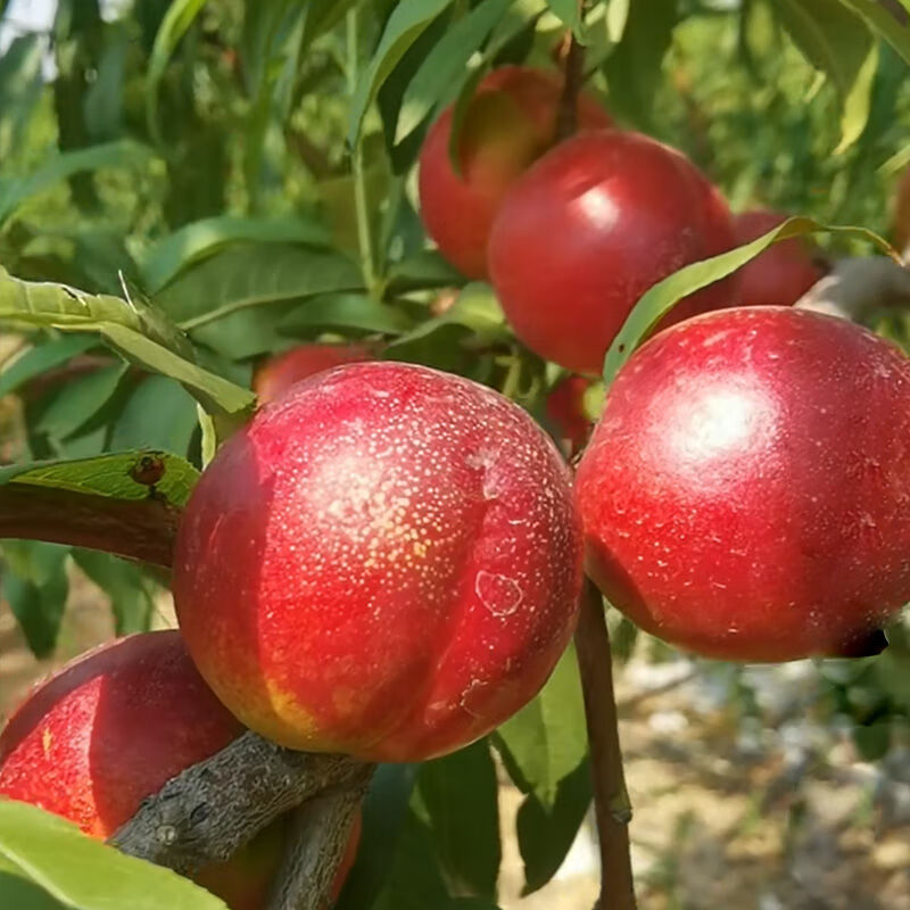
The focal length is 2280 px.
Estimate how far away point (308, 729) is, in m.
0.393
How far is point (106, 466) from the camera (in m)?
0.405
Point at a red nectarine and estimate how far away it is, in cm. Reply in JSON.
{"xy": [379, 564], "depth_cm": 38.8}
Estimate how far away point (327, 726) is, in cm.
39.3
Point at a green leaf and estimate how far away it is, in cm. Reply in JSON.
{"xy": [704, 279], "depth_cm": 45.7}
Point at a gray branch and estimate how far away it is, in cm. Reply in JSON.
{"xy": [229, 801], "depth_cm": 39.8}
